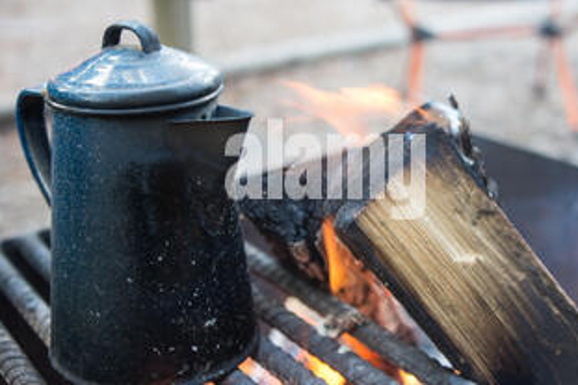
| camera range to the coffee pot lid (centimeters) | 63.1 |
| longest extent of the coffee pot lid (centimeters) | 9.6 |
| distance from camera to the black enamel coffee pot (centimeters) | 65.1 |
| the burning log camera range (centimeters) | 69.0 |
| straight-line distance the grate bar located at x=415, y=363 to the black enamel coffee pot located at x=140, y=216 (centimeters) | 19.5 |
